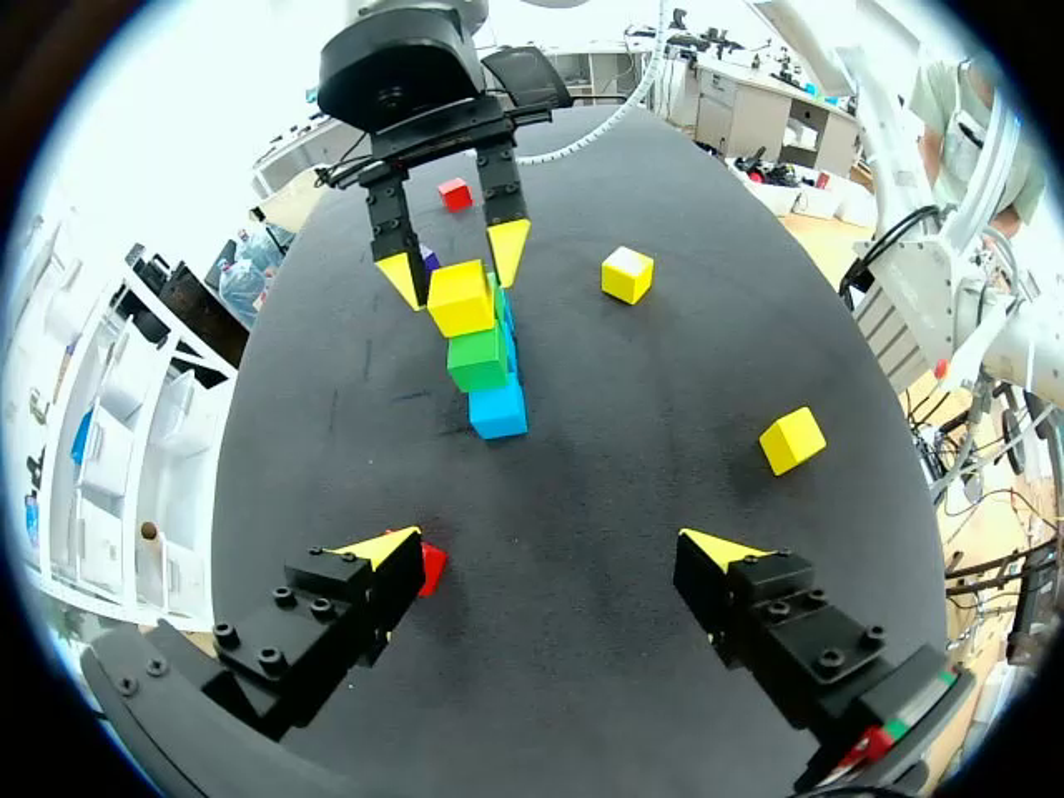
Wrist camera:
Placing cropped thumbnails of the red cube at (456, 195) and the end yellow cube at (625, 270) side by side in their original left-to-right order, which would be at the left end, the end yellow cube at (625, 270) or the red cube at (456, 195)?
The red cube.

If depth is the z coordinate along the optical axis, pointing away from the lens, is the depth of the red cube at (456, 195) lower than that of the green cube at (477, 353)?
No.

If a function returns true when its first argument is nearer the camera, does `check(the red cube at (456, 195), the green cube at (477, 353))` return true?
No.

